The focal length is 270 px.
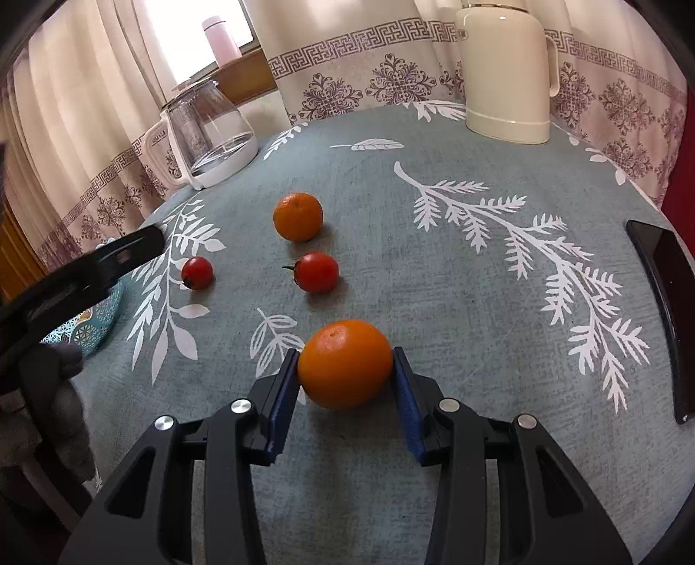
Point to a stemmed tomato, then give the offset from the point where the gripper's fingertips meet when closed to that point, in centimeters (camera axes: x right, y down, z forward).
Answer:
(316,272), offset (-1.8, -4.5, 3.0)

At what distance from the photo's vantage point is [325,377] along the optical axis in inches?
3.88

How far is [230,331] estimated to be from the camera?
0.566 ft

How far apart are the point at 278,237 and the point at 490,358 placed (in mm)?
191

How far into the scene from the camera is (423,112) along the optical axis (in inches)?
14.12

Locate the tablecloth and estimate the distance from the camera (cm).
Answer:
(435, 304), 14.2 cm

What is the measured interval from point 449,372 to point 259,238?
19.7 centimetres

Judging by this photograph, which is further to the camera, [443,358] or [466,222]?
[466,222]

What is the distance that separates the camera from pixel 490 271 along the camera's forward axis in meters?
0.14

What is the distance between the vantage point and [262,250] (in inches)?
8.78

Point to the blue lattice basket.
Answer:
[94,324]

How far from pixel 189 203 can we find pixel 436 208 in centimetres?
38.7

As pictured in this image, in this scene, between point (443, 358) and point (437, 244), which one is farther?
point (437, 244)

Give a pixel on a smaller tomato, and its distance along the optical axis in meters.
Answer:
[198, 273], 0.204 meters

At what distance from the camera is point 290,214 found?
195mm

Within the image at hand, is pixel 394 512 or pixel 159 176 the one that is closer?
pixel 394 512

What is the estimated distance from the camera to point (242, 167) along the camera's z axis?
0.42 meters

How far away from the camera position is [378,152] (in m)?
0.28

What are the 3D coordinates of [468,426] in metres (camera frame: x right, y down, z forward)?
(0.035, 0.040, 0.063)

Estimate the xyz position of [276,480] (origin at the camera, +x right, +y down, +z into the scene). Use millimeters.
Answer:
(-33, 93, 101)

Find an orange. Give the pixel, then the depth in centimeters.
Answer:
[344, 363], 9.9 centimeters
